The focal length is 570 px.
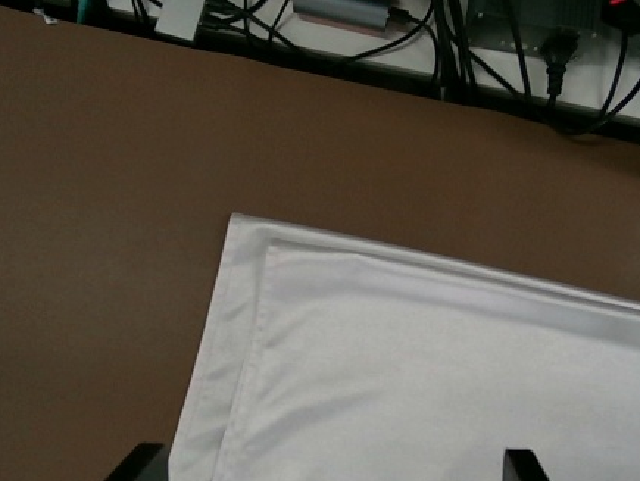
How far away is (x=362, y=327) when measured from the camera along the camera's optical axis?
517mm

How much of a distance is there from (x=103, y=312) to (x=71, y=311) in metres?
0.029

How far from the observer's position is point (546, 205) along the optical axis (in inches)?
21.11

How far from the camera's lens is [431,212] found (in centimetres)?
53.8

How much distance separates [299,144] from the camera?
55.5 cm

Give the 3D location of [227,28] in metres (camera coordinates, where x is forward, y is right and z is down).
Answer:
(0.588, -0.092, -0.212)

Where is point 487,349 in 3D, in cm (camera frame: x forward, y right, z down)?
(51.1, 15.4, 10.0)

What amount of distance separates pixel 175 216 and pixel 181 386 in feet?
0.507

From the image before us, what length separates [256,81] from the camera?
0.569 metres

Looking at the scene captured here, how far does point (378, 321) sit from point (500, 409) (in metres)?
0.137

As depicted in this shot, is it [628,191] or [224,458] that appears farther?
[628,191]

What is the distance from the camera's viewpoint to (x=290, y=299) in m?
0.522

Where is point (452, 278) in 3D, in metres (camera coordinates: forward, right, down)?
(0.520, 0.123, 0.036)

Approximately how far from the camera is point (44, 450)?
50.9 cm

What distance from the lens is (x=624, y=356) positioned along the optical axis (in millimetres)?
505

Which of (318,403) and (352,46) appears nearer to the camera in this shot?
(318,403)

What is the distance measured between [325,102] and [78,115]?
0.235 m

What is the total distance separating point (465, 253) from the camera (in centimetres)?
53.0

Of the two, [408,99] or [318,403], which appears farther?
[408,99]

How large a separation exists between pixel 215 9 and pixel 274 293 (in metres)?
0.293

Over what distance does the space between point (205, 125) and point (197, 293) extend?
16.1 cm
